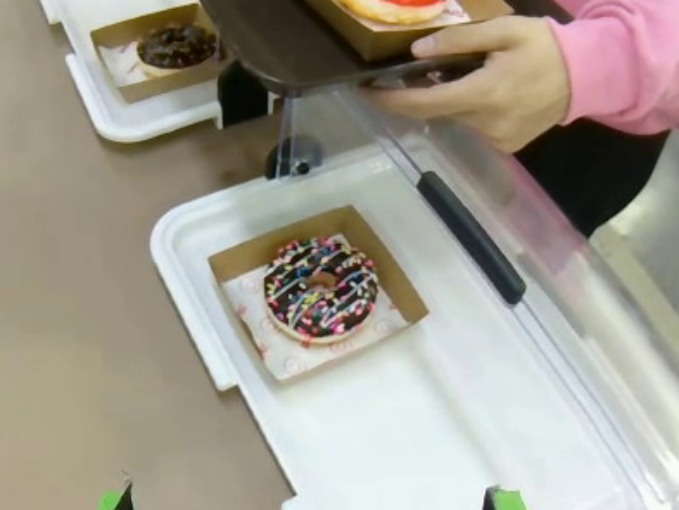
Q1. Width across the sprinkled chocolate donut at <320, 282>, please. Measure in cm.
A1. 9 centimetres

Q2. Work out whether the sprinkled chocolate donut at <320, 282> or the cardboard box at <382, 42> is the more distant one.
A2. the sprinkled chocolate donut

